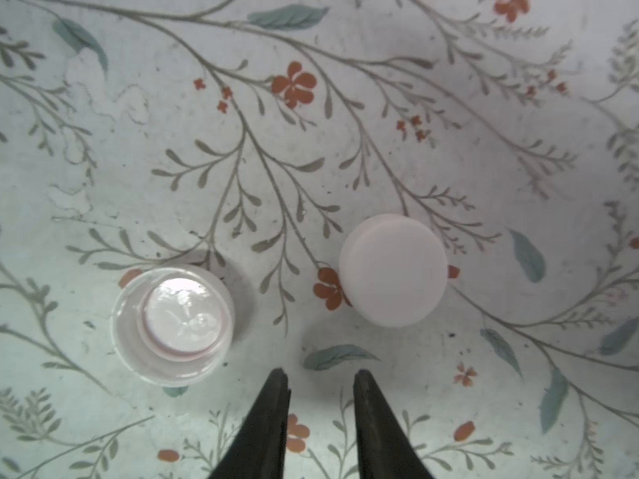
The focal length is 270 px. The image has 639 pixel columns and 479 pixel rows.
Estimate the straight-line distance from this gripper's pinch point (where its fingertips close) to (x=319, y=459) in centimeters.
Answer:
4.6

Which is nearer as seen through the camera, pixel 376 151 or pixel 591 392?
pixel 376 151

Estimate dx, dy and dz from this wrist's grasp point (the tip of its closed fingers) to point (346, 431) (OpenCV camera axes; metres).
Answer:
(0.011, 0.029, 0.022)

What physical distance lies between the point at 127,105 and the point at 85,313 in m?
0.074

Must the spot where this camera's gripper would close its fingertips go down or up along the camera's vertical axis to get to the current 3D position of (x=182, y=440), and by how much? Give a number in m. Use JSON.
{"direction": "down", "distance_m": 0.029}

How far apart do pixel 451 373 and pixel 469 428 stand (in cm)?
2.8

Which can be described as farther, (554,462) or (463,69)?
(554,462)

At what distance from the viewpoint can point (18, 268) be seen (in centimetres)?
9.9

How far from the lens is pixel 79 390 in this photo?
0.349 ft

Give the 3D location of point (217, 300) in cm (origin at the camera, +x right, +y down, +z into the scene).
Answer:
(-3.9, 2.1, 10.2)

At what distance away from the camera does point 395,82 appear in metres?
0.100

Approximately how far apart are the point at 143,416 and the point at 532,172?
7.23 inches

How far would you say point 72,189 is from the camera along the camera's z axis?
9.6 centimetres

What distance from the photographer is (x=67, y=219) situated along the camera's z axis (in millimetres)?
98

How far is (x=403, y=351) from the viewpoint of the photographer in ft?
0.378

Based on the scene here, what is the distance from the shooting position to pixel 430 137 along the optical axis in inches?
4.10

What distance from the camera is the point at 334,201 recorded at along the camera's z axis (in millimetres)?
104

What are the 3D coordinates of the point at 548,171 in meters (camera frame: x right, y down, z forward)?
(0.095, -0.027, 0.110)

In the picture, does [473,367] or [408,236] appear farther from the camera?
[473,367]

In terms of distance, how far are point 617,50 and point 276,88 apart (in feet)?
0.451

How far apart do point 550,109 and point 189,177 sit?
14.4cm

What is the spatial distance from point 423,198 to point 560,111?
0.065 meters

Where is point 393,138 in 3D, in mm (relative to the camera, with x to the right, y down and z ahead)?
(29, -37, 103)

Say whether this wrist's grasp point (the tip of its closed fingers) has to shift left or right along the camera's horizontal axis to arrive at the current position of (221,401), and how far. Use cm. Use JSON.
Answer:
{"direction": "left", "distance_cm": 4.1}

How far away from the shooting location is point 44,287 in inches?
3.94
